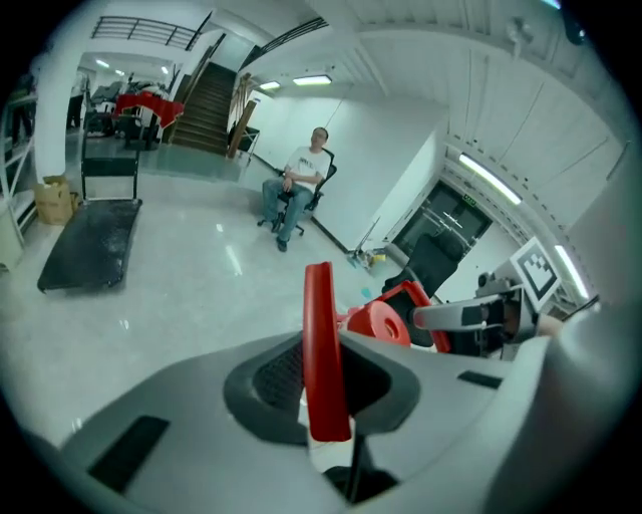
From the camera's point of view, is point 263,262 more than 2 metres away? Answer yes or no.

No.

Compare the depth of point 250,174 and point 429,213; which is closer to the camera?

Point 250,174.

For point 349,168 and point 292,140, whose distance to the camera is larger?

Point 292,140.

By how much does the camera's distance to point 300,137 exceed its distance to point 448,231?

1.94 metres.

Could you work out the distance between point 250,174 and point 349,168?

1.77 metres.

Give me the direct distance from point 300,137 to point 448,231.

3.57 metres.

